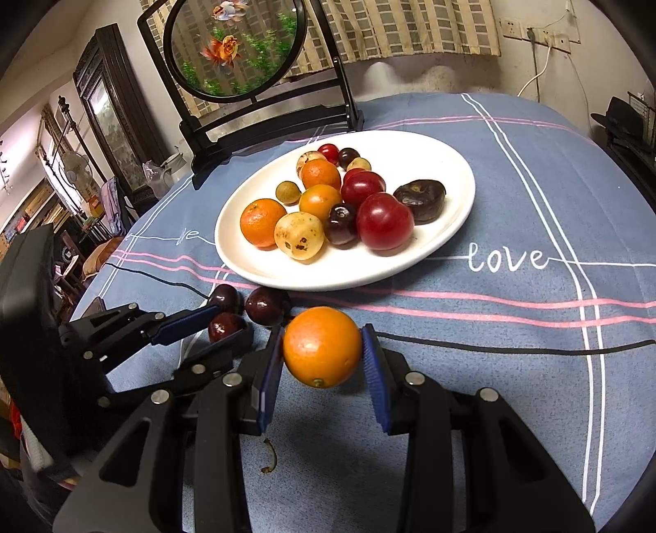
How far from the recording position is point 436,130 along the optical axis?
0.975 ft

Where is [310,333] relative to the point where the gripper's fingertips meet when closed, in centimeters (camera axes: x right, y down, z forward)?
(-0.7, -0.9, -2.5)

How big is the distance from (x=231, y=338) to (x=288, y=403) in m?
0.054

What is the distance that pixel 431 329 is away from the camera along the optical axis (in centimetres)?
14.1

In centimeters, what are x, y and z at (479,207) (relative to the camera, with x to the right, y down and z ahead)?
(13.5, -5.3, 18.7)

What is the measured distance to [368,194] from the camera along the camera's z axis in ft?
0.642

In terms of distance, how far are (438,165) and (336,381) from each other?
0.230 m

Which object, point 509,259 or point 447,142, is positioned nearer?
point 509,259

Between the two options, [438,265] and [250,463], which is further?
[438,265]

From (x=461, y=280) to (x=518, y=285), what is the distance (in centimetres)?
4.3

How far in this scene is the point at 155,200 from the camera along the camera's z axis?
1.370 meters

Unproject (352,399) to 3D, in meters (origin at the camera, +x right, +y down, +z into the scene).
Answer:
(0.016, 0.076, 0.131)

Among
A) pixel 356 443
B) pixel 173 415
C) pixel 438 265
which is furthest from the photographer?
pixel 438 265

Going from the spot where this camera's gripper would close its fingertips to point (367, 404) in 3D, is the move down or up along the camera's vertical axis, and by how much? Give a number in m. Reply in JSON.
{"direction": "down", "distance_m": 0.041}

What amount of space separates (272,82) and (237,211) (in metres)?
0.272

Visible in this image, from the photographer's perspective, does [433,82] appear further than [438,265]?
Yes

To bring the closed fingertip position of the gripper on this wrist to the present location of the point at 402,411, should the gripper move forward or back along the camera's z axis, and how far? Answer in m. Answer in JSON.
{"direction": "back", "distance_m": 0.062}

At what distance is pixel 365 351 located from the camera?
0.109 meters

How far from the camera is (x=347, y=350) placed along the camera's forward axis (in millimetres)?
103

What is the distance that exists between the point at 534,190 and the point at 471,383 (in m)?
0.198

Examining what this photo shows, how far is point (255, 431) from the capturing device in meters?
0.064

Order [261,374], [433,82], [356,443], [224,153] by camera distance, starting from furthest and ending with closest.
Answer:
1. [433,82]
2. [224,153]
3. [356,443]
4. [261,374]

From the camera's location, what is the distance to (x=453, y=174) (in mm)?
204

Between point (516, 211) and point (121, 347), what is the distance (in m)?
0.317

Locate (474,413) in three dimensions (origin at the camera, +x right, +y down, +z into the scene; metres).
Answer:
(0.048, 0.047, 0.060)

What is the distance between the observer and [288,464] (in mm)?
113

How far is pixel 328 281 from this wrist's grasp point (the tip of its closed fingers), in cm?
3.3
